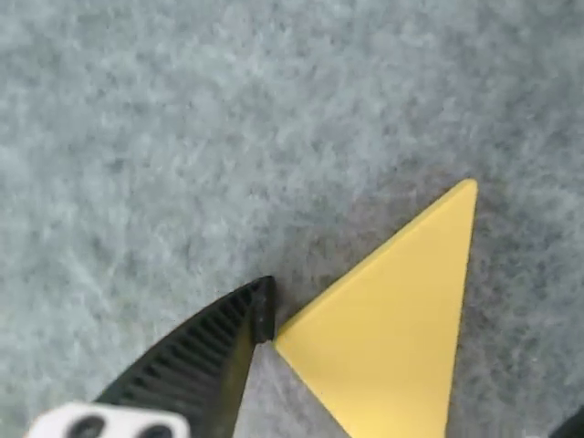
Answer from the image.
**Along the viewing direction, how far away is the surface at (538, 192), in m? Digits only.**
0.116

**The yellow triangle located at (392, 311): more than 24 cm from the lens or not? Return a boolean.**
false

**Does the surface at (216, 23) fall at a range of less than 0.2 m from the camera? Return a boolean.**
true

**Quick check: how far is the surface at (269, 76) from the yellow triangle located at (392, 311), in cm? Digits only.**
7.2

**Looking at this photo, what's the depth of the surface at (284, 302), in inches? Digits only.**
4.7

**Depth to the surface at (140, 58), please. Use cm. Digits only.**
11.2

